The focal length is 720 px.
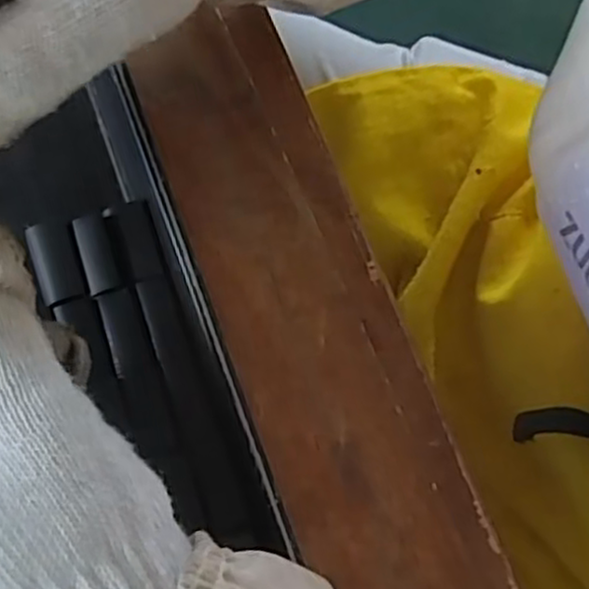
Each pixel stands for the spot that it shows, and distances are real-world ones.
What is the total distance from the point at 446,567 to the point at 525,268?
0.202 meters

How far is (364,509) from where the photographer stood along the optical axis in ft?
0.887

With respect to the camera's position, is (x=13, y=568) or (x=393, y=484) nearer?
(x=13, y=568)

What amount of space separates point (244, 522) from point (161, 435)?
4.2cm

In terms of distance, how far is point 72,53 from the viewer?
0.180 m

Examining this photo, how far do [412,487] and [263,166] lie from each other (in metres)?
0.141

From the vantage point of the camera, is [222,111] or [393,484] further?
[222,111]

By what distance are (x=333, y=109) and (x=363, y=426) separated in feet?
0.840

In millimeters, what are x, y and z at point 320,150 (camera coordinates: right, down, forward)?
(9, -62, 327)

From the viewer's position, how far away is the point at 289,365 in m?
0.283

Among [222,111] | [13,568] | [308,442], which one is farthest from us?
[222,111]

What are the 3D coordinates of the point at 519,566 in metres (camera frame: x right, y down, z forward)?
(0.124, 0.154, 0.419)

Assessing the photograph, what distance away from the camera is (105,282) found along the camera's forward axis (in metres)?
0.262

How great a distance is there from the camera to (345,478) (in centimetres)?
27.3

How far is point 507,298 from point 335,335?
167 millimetres

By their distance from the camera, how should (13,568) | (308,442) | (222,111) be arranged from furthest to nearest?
(222,111) → (308,442) → (13,568)

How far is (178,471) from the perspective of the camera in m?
0.247

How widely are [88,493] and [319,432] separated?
131 millimetres

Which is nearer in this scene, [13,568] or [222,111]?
[13,568]

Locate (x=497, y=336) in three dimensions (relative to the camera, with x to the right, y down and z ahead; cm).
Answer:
(11.1, 2.6, 42.8)

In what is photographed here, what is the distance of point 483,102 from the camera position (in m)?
0.489

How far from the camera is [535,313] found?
0.409m

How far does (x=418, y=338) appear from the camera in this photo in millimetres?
441
